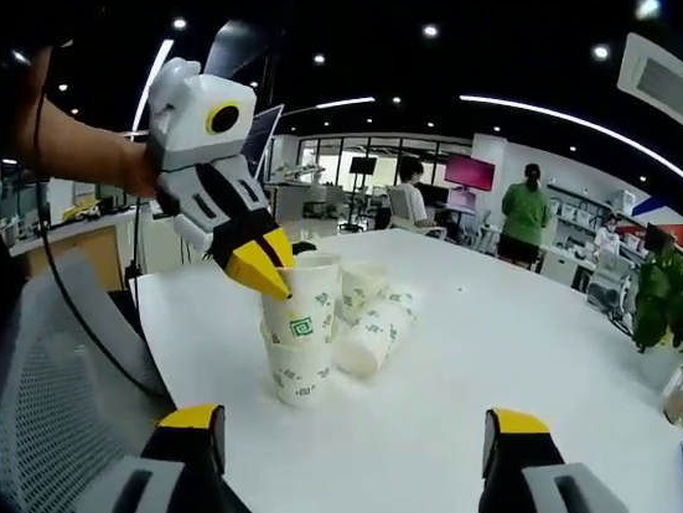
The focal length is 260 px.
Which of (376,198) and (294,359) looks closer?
(294,359)

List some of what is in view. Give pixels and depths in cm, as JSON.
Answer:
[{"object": "white worktop", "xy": [476, 351], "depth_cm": 35.0}, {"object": "green logo", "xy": [304, 316], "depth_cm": 19.4}]

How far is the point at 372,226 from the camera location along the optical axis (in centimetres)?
498.6

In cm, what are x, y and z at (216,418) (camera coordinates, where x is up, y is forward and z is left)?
(-6.6, 8.4, 5.4)

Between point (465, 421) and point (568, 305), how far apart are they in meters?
0.713

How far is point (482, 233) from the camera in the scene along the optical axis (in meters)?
2.794

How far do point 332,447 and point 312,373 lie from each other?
0.239ft

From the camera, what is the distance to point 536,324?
455 mm

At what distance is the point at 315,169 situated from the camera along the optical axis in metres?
5.412

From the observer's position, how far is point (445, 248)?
3.484 ft

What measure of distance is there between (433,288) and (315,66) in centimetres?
412.9

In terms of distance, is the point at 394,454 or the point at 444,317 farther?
the point at 444,317

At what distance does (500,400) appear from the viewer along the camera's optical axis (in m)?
0.243

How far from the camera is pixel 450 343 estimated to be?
36.8cm

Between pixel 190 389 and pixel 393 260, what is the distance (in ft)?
2.108

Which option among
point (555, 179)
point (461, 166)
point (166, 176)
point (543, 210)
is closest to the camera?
point (166, 176)

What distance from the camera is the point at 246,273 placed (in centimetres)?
16.8

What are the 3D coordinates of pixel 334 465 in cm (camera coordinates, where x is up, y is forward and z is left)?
(-17.3, 16.7, 0.8)
